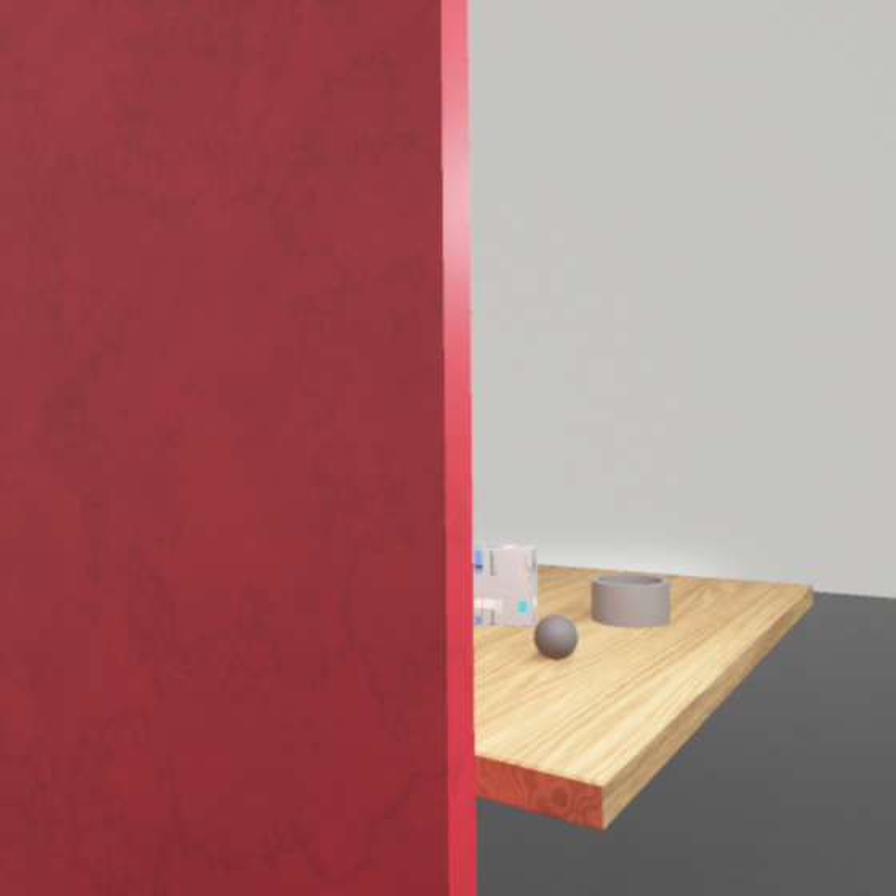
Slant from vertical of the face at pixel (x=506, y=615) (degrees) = 0
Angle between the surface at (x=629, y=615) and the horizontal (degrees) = 90
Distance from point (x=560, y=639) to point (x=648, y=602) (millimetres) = 195
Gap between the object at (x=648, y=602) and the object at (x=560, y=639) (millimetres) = 141
